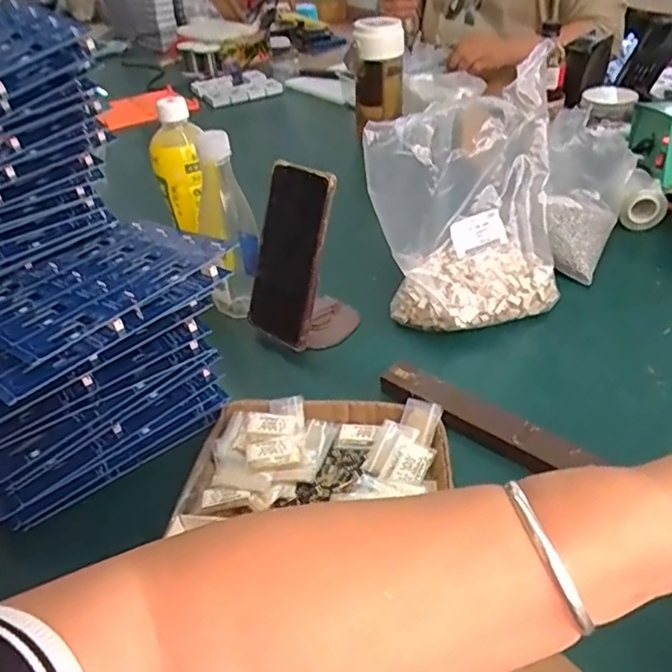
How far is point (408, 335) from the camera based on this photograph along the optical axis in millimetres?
633

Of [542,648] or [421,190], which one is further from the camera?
[421,190]

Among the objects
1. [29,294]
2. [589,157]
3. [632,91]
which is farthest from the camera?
[632,91]

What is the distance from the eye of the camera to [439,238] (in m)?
0.58

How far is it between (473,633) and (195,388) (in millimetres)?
361

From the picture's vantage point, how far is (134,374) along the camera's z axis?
1.584 ft

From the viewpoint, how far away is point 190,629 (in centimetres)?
21.4

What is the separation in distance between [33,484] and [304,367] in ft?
0.90

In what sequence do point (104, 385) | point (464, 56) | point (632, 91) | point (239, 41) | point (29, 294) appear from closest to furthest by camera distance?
point (104, 385) → point (29, 294) → point (632, 91) → point (464, 56) → point (239, 41)

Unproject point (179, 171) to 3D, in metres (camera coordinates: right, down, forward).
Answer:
(-0.162, -0.170, 0.626)

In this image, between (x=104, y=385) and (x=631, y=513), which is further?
(x=104, y=385)

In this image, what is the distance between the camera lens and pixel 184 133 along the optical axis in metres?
0.62

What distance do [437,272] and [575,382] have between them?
0.17m

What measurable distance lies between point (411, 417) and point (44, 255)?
14.85 inches

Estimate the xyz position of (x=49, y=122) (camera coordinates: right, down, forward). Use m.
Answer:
(-0.270, -0.201, 0.573)

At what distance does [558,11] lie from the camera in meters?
1.21

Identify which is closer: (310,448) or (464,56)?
(310,448)

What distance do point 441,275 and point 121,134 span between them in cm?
90.9

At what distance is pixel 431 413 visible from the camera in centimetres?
48.2

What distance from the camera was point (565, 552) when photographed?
8.61 inches

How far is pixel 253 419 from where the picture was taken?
0.50 m

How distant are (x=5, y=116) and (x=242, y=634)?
0.51 metres

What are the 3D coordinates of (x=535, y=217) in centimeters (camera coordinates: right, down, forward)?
(19.4, -11.5, 59.2)
